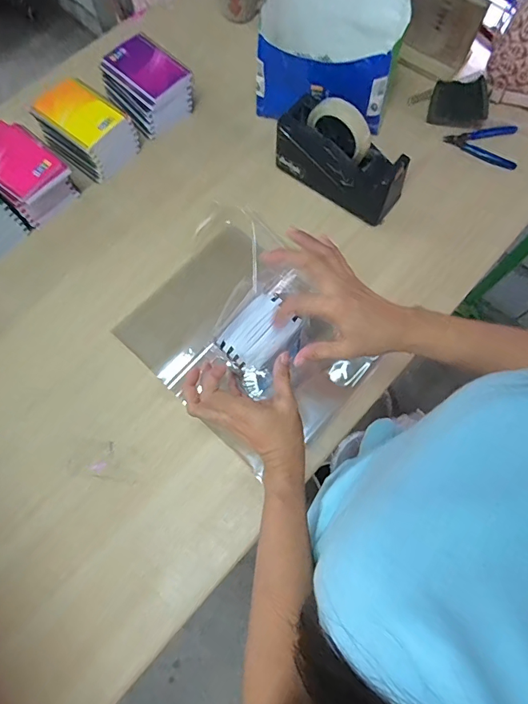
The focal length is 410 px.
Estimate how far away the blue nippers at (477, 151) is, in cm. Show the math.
Opposite edges: (443, 138), (516, 166)
Real size ~ 13.5 cm
Size in pixels = sqrt((516 - 443)**2 + (166 - 138)**2) = 78 px
Depth = focal length * real size / size in pixels = 410 * 13.5 / 78 = 71.0 cm
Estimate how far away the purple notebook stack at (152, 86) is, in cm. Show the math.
Opposite edges: (116, 46), (183, 118)
Real size ~ 16.9 cm
Size in pixels = sqrt((183 - 116)**2 + (118 - 46)**2) = 98 px
Depth = focal length * real size / size in pixels = 410 * 16.9 / 98 = 70.7 cm
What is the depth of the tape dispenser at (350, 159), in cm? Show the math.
Opposite edges: (279, 118), (401, 193)
Real size ~ 22.0 cm
Size in pixels = sqrt((401 - 279)**2 + (193 - 118)**2) = 143 px
Depth = focal length * real size / size in pixels = 410 * 22.0 / 143 = 63.1 cm
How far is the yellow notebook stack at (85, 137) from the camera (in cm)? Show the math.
Opposite edges: (41, 94), (126, 164)
Real size ~ 18.0 cm
Size in pixels = sqrt((126 - 41)**2 + (164 - 94)**2) = 110 px
Depth = focal length * real size / size in pixels = 410 * 18.0 / 110 = 67.1 cm
